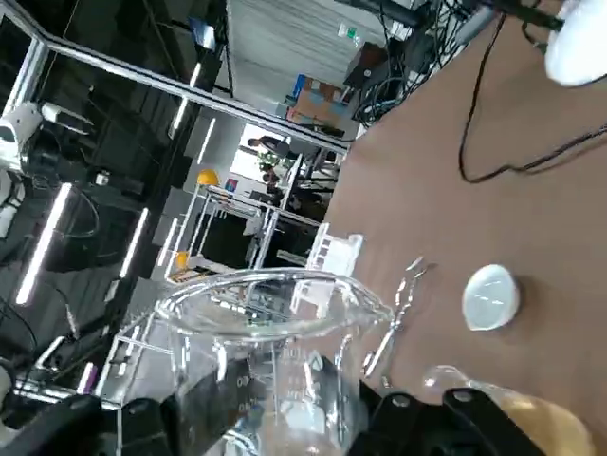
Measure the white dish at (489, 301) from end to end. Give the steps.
True span ≈ 6.3 cm
Edges: (491, 265), (491, 329)
Span in pixels = 329 - 265 = 64 px
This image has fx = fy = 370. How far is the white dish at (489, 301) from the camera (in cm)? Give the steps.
Distance = focal length * true span / span in pixels = 370 * 6.3 / 64 = 36.4 cm
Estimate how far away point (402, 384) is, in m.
0.502
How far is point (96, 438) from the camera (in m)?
0.104
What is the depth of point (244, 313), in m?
0.157
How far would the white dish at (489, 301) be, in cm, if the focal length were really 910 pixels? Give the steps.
Distance = focal length * true span / span in pixels = 910 * 6.3 / 64 = 89.6 cm
